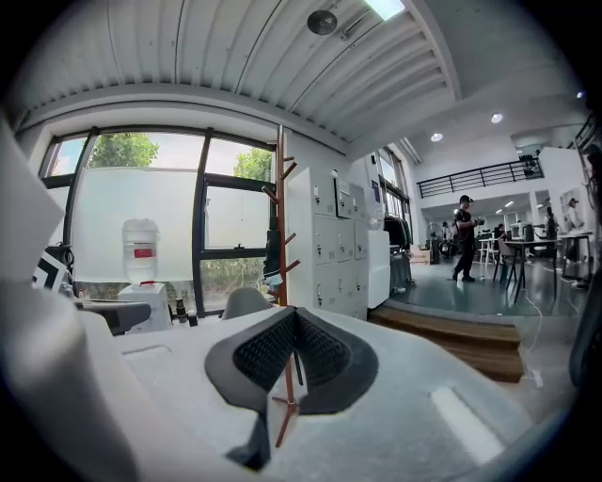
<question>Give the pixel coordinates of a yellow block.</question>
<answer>I can't answer that: there isn't a yellow block in the photo.</answer>
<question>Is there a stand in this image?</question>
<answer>Yes.</answer>
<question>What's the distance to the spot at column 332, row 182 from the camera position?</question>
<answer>1.36 m.</answer>
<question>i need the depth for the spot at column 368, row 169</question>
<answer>2.63 m.</answer>
